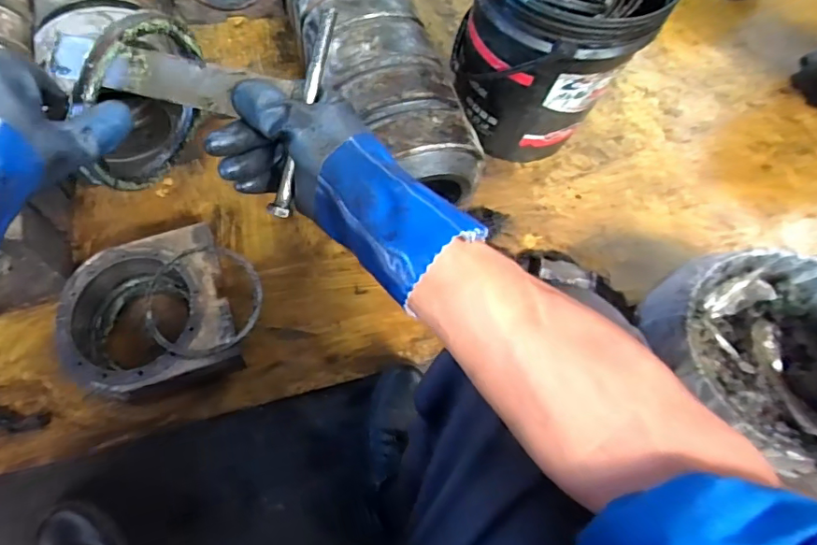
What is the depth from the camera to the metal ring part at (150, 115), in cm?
46.5
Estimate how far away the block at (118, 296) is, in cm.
80.7
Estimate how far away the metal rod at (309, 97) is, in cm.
37.9
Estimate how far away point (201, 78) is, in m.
0.395
